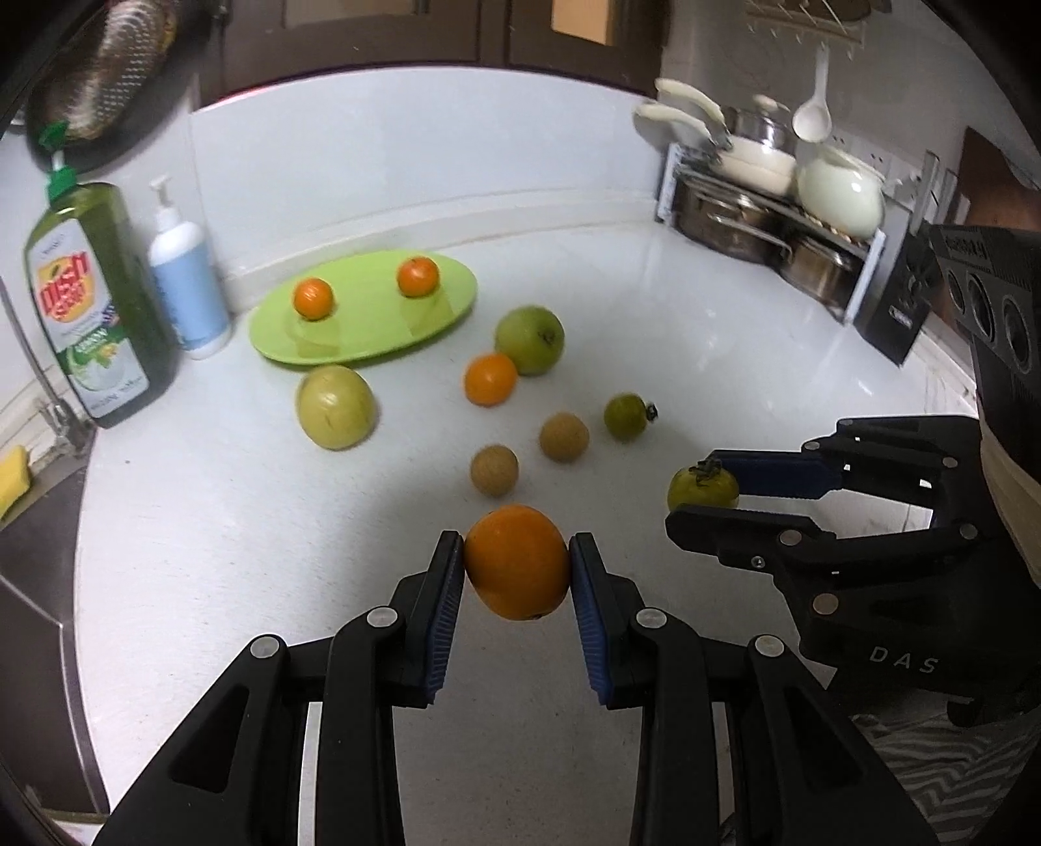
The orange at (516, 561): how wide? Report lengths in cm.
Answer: 3.0 centimetres.
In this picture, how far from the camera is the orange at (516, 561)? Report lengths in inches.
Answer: 4.2 inches.
